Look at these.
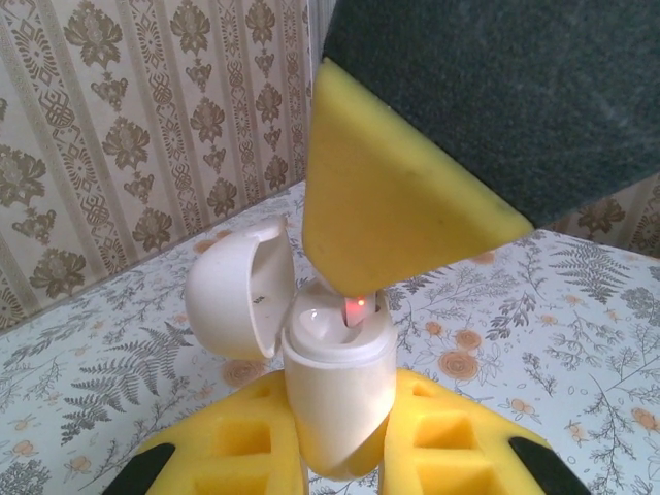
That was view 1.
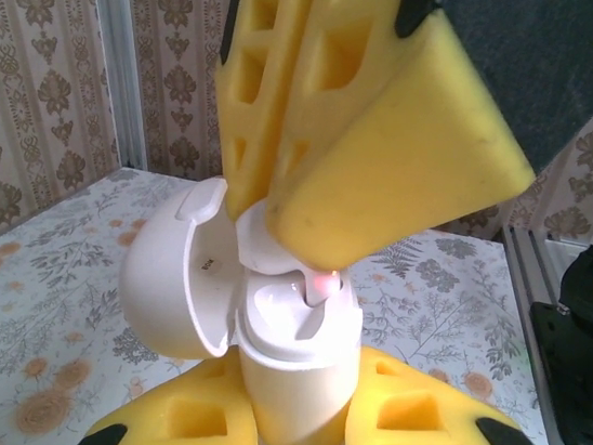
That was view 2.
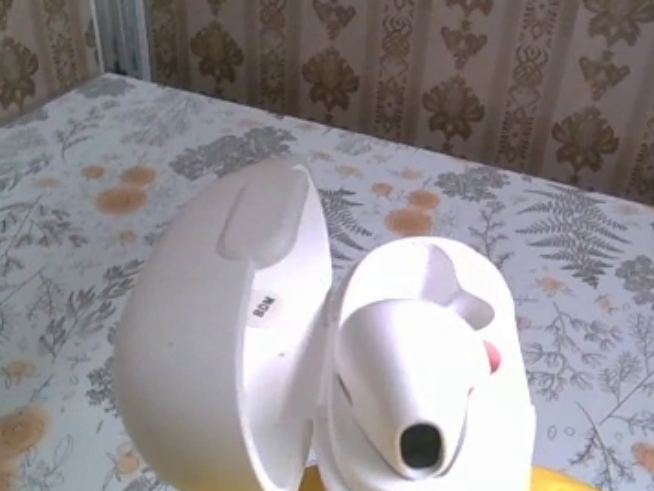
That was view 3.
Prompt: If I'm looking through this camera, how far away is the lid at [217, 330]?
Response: 5.8 cm.

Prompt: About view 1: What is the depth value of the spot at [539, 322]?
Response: 46.0 cm.

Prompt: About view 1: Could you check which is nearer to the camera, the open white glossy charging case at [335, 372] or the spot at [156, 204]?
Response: The open white glossy charging case at [335, 372].

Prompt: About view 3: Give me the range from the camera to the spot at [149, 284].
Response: 6.3 cm.

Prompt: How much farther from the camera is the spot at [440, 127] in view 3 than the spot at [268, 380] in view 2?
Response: 70.3 cm.

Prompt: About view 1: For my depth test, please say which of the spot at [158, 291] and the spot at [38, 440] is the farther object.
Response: The spot at [158, 291].

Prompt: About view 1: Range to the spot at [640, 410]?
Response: 36.0 cm.

